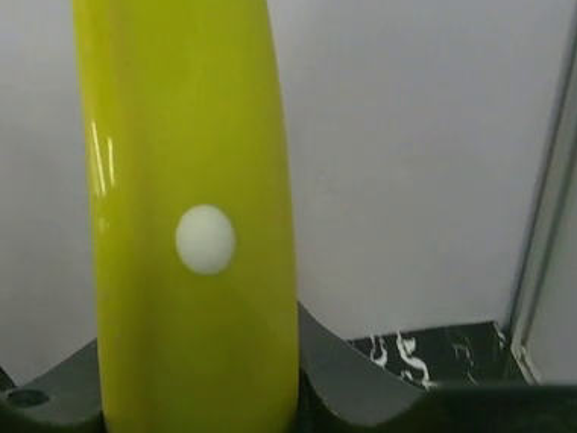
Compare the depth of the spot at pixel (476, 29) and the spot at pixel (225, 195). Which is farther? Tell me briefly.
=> Farther: the spot at pixel (476, 29)
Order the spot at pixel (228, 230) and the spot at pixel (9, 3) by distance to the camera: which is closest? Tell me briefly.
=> That's the spot at pixel (228, 230).
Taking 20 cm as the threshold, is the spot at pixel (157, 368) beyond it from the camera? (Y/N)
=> N.
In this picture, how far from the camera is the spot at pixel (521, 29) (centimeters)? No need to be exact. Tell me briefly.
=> About 53 cm.
